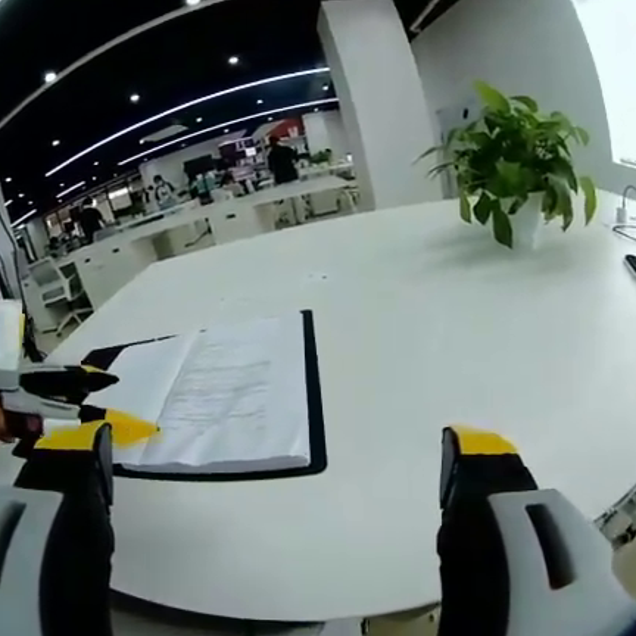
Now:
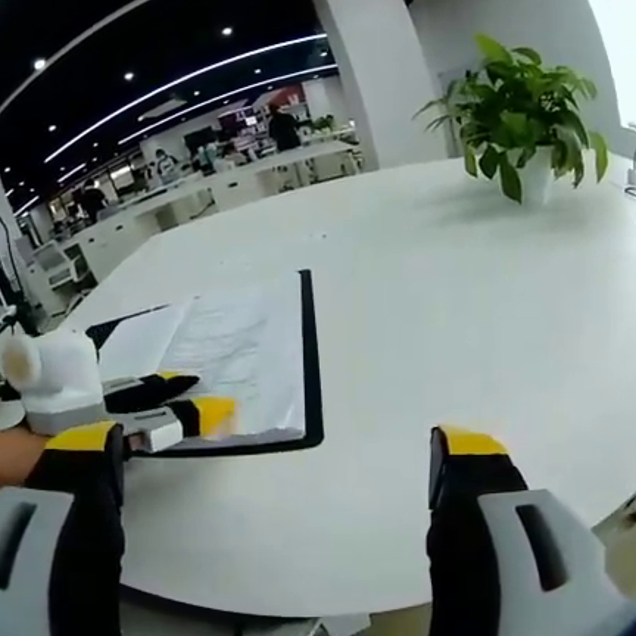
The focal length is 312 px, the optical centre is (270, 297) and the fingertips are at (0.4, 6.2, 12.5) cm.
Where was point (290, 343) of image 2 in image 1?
[294, 378]
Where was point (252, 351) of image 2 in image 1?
[259, 388]
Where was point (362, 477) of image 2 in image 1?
[364, 499]
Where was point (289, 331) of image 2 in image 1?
[292, 368]
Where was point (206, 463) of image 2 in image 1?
[216, 487]
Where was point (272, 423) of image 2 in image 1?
[279, 451]
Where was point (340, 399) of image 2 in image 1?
[344, 429]
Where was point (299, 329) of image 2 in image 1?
[302, 365]
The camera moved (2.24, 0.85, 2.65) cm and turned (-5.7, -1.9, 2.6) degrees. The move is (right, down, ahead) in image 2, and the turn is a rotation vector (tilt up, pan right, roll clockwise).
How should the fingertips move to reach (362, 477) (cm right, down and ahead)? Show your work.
In image 1: (364, 499)
Lens distortion: too large to triangulate
Estimated depth ≈ 19.2 cm
Right of the camera ≈ 6.7 cm
Down from the camera ≈ 13.1 cm
Offset = (right, down, depth) − fingertips = (6.7, 13.1, 19.2) − (0.4, 6.2, 12.5) = (6.3, 6.9, 6.7) cm
Between the fingers? no
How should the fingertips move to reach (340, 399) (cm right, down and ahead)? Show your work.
In image 1: (344, 429)
Lens distortion: too large to triangulate
Estimated depth ≈ 26.3 cm
Right of the camera ≈ 6.2 cm
Down from the camera ≈ 9.1 cm
Offset = (right, down, depth) − fingertips = (6.2, 9.1, 26.3) − (0.4, 6.2, 12.5) = (5.8, 2.9, 13.8) cm
Between the fingers? no
